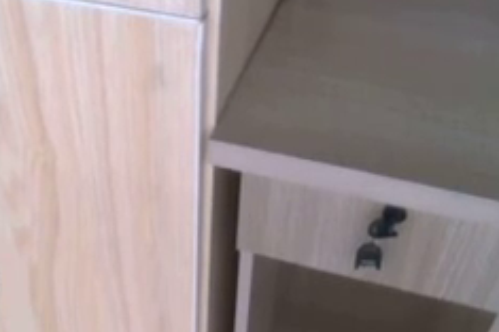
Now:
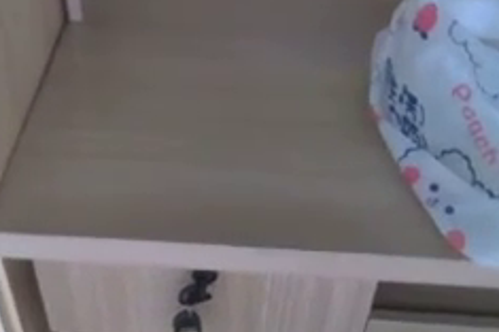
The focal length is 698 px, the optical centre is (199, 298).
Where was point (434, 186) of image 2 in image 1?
out of view
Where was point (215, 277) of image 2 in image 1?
[404, 217]
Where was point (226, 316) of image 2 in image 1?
[403, 258]
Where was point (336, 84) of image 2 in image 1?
out of view
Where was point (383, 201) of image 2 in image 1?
out of view
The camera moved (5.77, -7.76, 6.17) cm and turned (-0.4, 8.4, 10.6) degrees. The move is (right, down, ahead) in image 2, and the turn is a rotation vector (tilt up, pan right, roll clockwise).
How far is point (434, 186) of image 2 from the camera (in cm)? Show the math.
Match in image 1: out of view, so can't triangulate
Depth ~ 51.5 cm
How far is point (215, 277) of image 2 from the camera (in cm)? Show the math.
Match in image 1: (404, 217)
Lens distortion: small
Corrected for the turn = (404, 217) rotated by (0.4, -8.4, -10.6) degrees = (279, 189)
Parallax in y = 189 - 277 = -88 px
Pixels from centre = 189 - 298 = -109 px
Depth = (focal length * move down - pixels from centre * move ahead) / parallax = (698 * (-7.76) - (-109) * 6.17) / (-88) = (-5416.48 - (-672.53)) / (-88) = -4743.95 / (-88) = 53.9 cm
